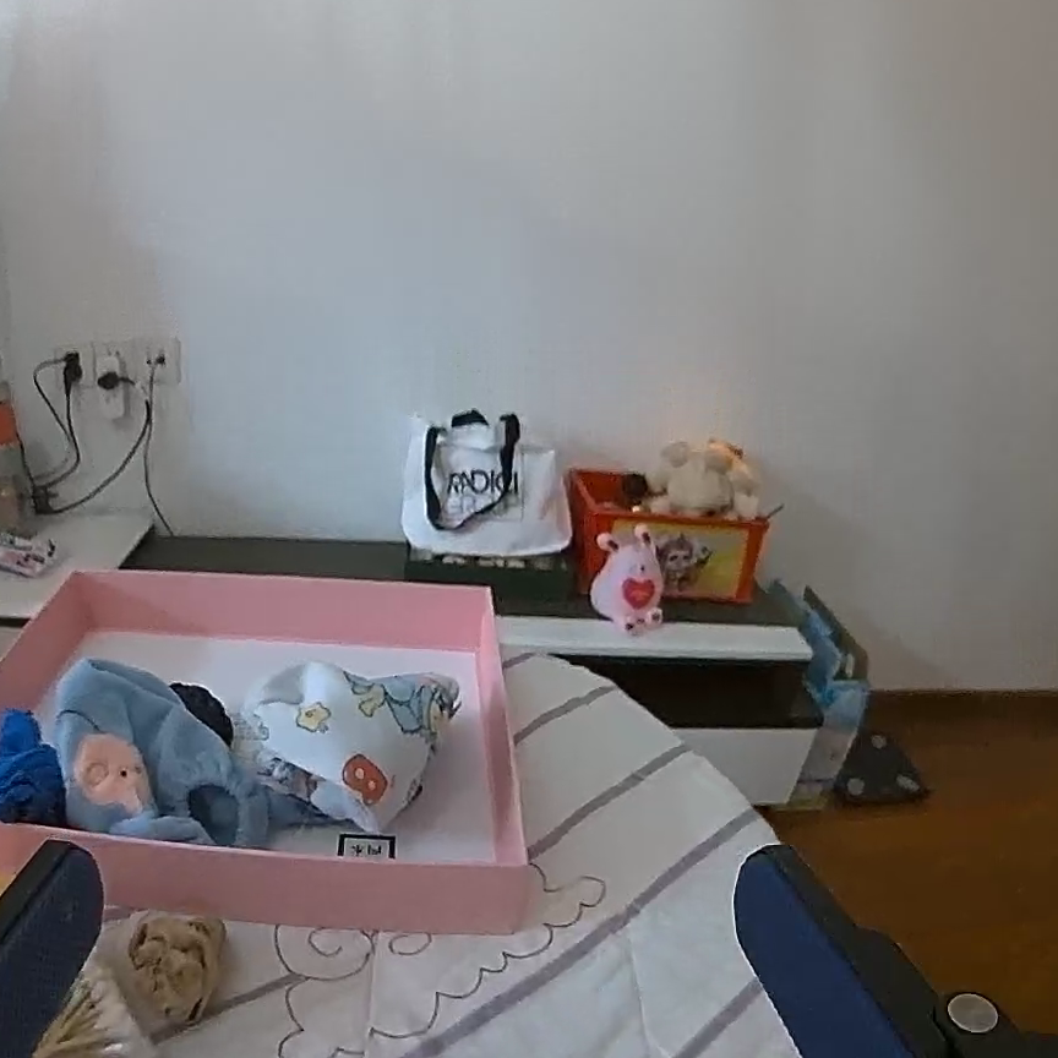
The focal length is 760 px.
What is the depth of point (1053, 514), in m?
1.42
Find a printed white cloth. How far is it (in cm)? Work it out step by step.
Location: (356, 735)
Edge pixels: (259, 687), (428, 766)
Size in the image = sqrt((428 - 259)^2 + (766 - 687)^2) = 187 px
Actual size ≈ 8.3 cm
Distance from the camera = focal length * actual size / size in the image = 760 * 8.3 / 187 = 33.7 cm
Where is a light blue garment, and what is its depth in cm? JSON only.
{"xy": [130, 778], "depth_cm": 30.9}
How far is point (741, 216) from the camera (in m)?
1.14
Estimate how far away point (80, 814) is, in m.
0.30
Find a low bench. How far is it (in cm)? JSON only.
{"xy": [546, 619], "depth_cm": 120.6}
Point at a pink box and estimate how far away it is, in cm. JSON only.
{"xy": [301, 888], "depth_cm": 29.4}
